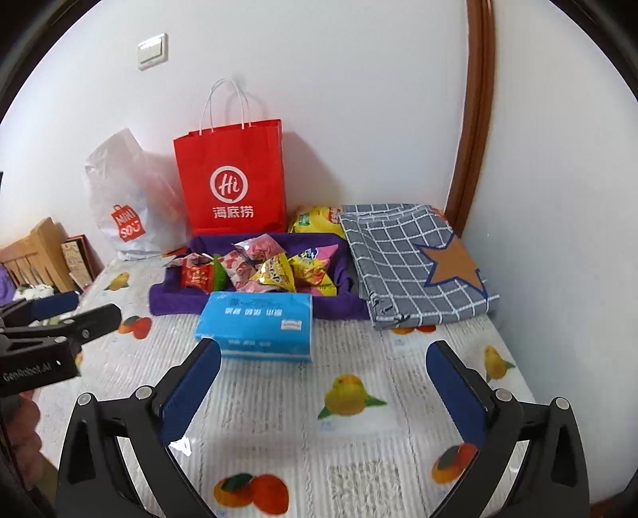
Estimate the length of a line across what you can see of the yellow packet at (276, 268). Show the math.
Actual size ≈ 5.2 cm
Edge pixels: (272, 285), (280, 253)
Size in the image = √((280 − 272)² + (285 − 253)²) = 33 px
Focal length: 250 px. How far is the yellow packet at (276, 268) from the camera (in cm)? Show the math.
Depth = focal length × actual size / size in the image = 250 × 5.2 / 33 = 39.4 cm
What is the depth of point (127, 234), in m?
0.445
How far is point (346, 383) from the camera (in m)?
0.292
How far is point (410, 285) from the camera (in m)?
0.411
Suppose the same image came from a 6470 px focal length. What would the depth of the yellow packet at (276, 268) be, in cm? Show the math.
Depth = focal length × actual size / size in the image = 6470 × 5.2 / 33 = 1019.5 cm
